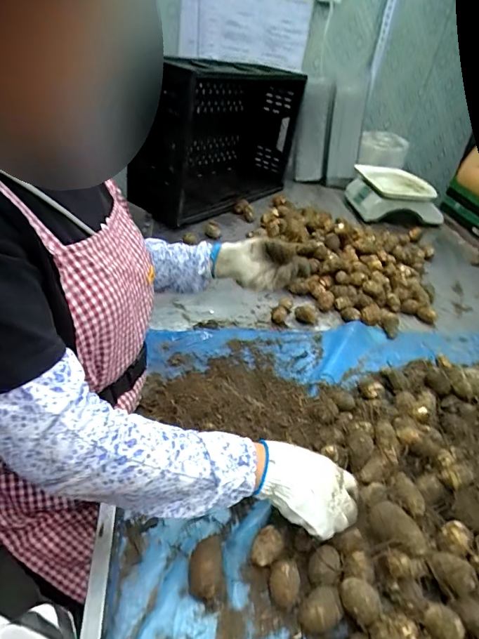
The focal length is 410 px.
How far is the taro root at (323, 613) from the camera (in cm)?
44.8
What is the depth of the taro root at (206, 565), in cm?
47.7
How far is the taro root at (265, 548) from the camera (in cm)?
49.7
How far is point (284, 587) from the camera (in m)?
0.452
